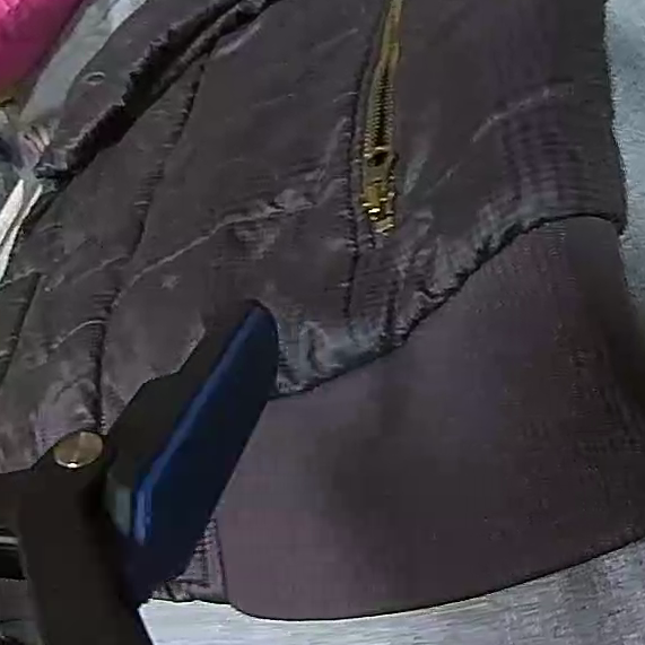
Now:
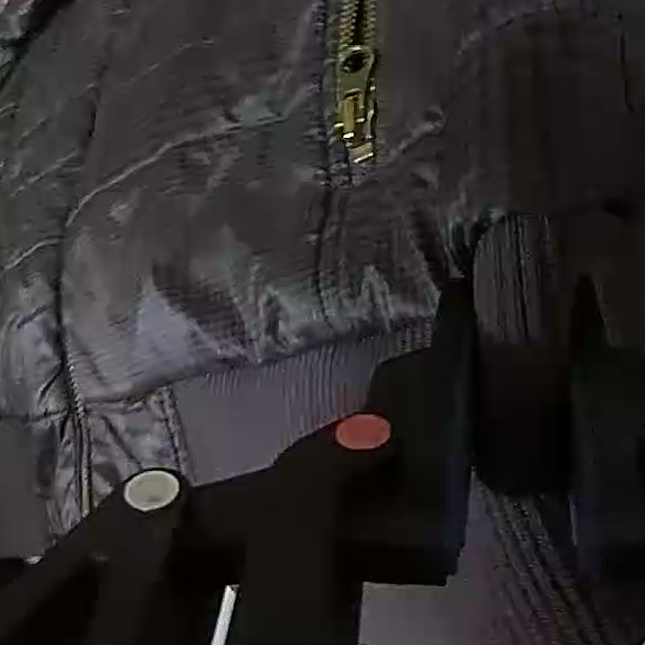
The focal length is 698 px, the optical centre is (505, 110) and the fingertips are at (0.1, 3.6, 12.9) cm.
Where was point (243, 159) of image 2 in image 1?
[283, 237]
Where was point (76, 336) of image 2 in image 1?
[113, 392]
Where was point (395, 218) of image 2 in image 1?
[412, 267]
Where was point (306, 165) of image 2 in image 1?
[337, 238]
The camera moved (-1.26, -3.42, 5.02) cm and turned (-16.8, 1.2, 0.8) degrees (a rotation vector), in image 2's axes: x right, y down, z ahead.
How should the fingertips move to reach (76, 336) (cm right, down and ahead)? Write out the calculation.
Same point in image 1: (113, 392)
Lens distortion: too large to triangulate
Depth ~ 20.1 cm
Right of the camera ~ -15.0 cm
Down from the camera ~ 7.9 cm
From the fingertips = (right, down, depth) - fingertips = (-15.0, 7.9, 20.1) - (0.1, 3.6, 12.9) = (-15.1, 4.3, 7.2) cm
Is that point where the fingertips would close? no
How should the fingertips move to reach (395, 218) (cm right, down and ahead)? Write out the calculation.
Same point in image 1: (412, 267)
Lens distortion: small
Corrected for the turn = (412, 267) rotated by (16.8, -1.2, -0.8) degrees = (400, 61)
Parallax in y = 61 - 218 = -157 px
Pixels from centre = 61 - 110 = -49 px
Depth = (focal length * move down - pixels from centre * move ahead) / parallax = (698 * (-3.42) - (-49) * 5.02) / (-157) = (-2387.16 - (-245.98)) / (-157) = -2141.18 / (-157) = 13.6 cm
Right of the camera = (x - centre x) * depth / focal length = (395 - 505) * 13.6 / 698 = -2.1 cm
Down from the camera = (y - centre y) * depth / focal length = (218 - 110) * 13.6 / 698 = 2.1 cm
From the fingertips = (right, down, depth) - fingertips = (-2.1, 2.1, 13.6) - (0.1, 3.6, 12.9) = (-2.2, -1.5, 0.7) cm
Is that point where the fingertips would close? maybe
